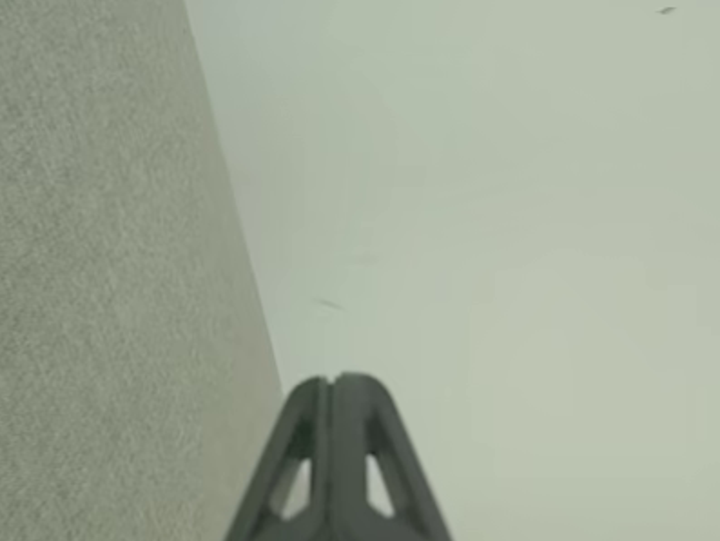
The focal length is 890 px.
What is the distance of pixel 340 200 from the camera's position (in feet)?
2.101

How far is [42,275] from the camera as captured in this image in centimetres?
26.7

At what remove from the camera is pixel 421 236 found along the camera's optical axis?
635mm

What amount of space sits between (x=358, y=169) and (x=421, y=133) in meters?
0.051

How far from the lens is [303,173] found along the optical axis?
2.084ft

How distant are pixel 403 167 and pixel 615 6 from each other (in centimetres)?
16.7

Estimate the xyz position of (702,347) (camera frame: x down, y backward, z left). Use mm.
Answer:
(54, -602, -235)

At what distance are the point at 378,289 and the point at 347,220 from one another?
0.057 meters

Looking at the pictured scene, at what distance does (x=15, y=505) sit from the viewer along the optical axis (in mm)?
234

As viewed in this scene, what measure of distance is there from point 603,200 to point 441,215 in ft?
0.354

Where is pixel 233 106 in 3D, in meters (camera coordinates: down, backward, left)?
(-0.111, -0.618, 0.086)

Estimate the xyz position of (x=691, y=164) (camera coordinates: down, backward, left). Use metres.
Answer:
(-0.065, -0.570, -0.210)

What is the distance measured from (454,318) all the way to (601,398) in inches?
4.61

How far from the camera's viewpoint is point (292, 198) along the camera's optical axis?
0.643 metres

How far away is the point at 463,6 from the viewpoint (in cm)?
58.4

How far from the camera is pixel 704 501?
0.630 meters

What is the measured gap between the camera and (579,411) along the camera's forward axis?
2.041 feet
